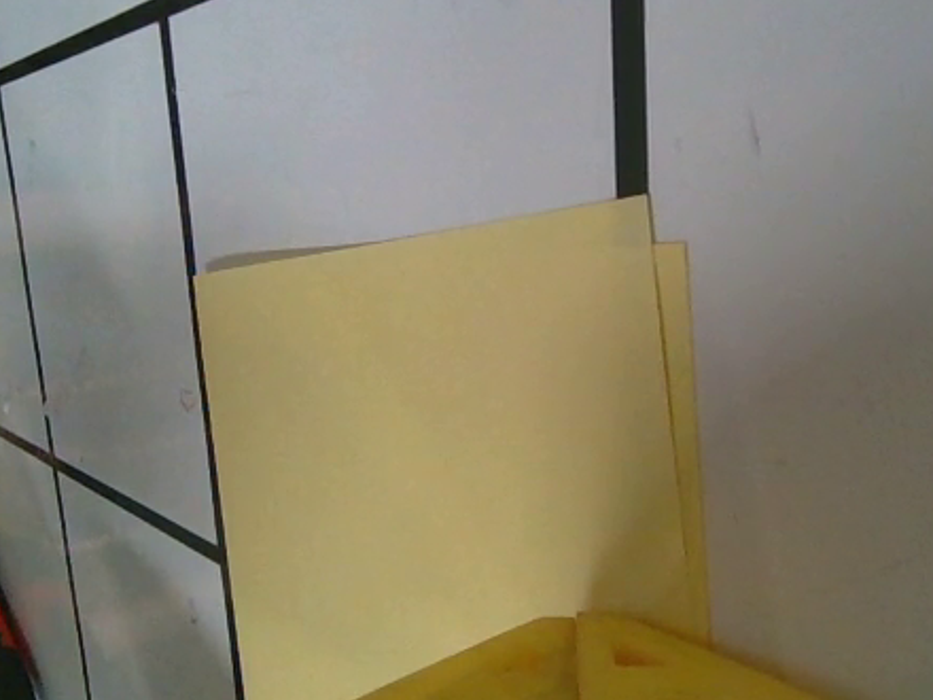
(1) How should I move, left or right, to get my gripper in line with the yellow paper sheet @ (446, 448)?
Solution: left
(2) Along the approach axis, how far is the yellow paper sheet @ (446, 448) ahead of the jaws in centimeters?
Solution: 2.2 cm
